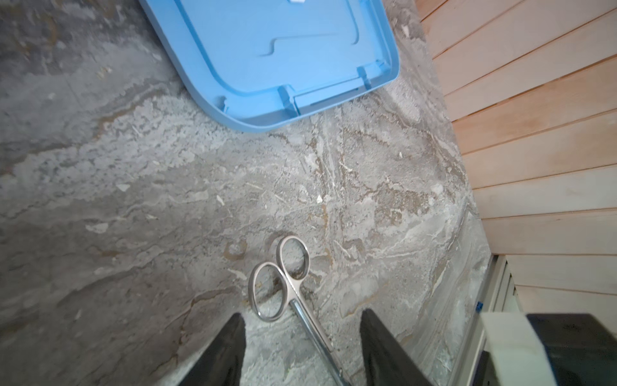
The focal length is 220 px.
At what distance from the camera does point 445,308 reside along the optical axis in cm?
26.9

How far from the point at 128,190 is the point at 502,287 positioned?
581 millimetres

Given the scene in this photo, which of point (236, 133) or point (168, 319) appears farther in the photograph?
point (236, 133)

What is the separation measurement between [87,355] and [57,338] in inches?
0.50

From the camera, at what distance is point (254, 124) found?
14.3cm

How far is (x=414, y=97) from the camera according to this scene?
0.30m

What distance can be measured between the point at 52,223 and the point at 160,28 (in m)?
0.10

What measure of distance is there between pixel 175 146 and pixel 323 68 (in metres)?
0.14

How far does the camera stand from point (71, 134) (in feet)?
0.31

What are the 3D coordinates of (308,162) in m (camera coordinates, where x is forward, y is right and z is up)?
(0.172, 0.005, 0.027)

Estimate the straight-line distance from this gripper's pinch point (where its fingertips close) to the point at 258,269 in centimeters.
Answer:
4.8

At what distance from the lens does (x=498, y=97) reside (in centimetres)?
37.3

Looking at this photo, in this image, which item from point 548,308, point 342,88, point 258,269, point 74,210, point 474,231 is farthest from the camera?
point 548,308

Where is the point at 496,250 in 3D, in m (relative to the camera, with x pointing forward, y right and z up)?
(0.456, 0.412, -0.101)

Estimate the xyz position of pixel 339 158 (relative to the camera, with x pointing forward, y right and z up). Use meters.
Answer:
(0.193, 0.033, 0.034)

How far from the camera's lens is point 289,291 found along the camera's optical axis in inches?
5.72

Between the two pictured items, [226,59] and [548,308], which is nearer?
[226,59]

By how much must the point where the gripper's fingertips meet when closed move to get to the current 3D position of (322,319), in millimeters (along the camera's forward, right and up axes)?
(65, 15, -32)

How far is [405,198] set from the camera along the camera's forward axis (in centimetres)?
25.0

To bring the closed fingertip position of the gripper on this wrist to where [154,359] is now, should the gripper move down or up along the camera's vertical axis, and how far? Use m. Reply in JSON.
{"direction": "down", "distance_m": 0.019}

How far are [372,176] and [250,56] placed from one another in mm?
146

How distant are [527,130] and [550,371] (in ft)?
1.39

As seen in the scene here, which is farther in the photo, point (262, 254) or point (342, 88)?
point (342, 88)

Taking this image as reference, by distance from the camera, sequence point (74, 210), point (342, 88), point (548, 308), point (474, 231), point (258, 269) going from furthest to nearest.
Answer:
point (548, 308)
point (474, 231)
point (342, 88)
point (258, 269)
point (74, 210)

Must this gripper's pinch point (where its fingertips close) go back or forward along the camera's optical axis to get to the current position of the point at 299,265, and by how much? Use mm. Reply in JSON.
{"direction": "forward", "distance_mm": 60}

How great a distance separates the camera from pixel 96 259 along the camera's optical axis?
0.09 meters

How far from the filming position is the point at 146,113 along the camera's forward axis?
0.11m
